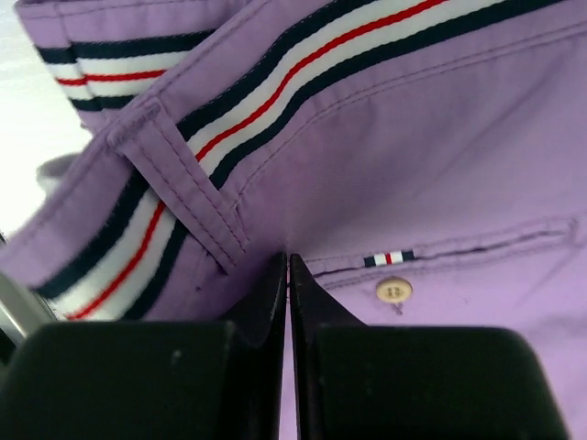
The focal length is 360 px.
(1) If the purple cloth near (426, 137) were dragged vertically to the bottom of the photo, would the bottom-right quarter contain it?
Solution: yes
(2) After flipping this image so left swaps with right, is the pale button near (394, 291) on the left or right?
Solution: left
